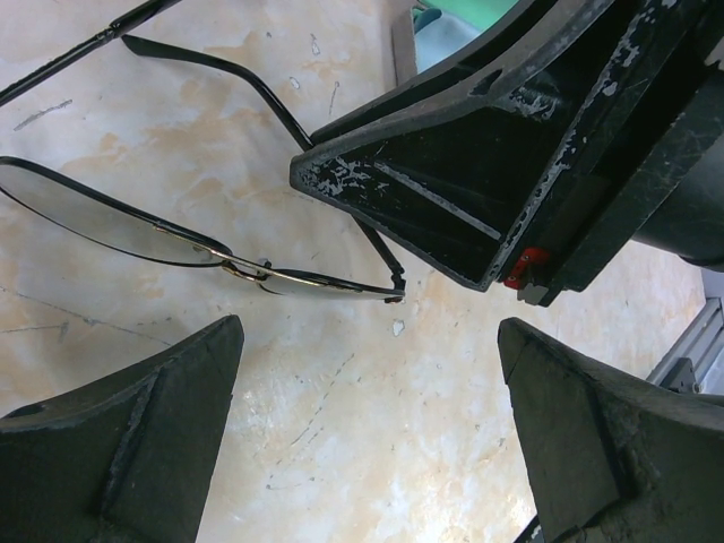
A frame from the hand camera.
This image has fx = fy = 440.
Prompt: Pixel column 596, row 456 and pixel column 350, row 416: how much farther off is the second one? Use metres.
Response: roughly 0.122 m

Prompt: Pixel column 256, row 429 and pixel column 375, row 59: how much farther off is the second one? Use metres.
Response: roughly 0.061 m

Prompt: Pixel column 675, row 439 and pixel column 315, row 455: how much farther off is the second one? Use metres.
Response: roughly 0.130 m

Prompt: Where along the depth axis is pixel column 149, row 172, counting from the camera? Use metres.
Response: roughly 0.159 m

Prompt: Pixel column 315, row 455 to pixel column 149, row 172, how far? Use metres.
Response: roughly 0.133 m

